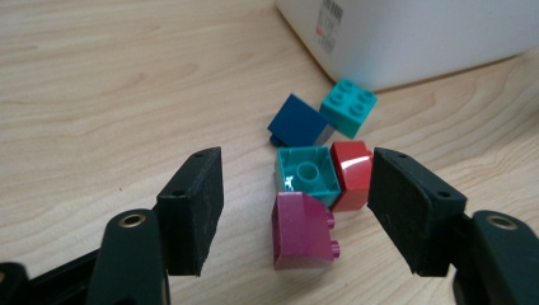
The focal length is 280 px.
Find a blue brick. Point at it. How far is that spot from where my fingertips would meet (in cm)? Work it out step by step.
Where the fingertips would meet: at (293, 171), depth: about 11.4 cm
Blue brick: at (348, 103), depth: about 19.6 cm
Forward = object depth - fingertip depth = 19.6 - 11.4 = 8.2 cm
Right of the fingertips: about 4.7 cm
Down from the fingertips: about -4.3 cm
Distance = sqrt(forward^2 + right^2 + down^2) = sqrt(8.2^2 + 4.7^2 + (-4.3)^2) = 10.4 cm
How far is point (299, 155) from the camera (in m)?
0.17
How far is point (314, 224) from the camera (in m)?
0.14
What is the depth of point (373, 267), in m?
0.15
